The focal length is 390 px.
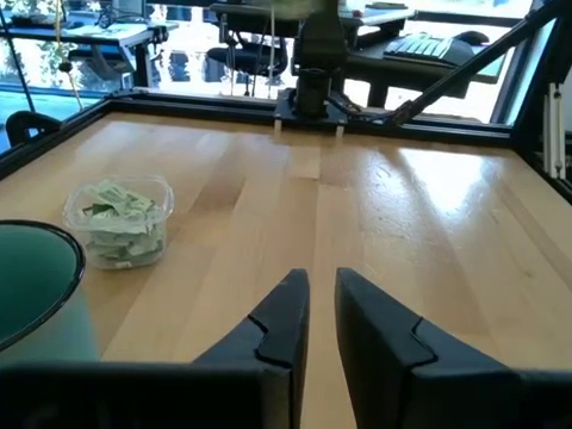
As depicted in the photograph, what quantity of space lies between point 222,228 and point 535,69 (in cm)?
57.3

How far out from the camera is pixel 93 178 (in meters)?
0.456

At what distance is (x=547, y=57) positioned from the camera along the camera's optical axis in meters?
0.611

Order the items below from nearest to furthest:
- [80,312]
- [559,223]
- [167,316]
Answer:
[80,312], [167,316], [559,223]

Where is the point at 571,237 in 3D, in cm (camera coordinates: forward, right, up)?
(43.4, 31.6, -2.6)

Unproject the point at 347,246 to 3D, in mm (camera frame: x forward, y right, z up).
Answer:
(381, 60, -31)

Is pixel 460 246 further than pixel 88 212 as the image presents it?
Yes

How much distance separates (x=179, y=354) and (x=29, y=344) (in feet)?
0.393

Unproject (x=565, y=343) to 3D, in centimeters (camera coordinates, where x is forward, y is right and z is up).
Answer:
(30.0, 21.5, -10.0)

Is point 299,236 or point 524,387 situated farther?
point 299,236

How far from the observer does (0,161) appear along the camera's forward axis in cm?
44.5

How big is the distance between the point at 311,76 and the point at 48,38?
1504mm

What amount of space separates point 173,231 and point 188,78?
2.678 m

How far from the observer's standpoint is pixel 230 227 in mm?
392

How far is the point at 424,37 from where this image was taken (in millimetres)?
1073

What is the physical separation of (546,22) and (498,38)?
2.54 inches

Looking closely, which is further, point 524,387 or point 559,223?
point 559,223

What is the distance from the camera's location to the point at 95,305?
0.940 feet

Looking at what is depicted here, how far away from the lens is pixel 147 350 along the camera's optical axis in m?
0.257

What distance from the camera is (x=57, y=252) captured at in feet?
0.656

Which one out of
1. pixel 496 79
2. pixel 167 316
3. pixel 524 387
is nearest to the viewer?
pixel 524 387

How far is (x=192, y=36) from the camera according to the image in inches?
103.93

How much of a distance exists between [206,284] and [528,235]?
353 millimetres
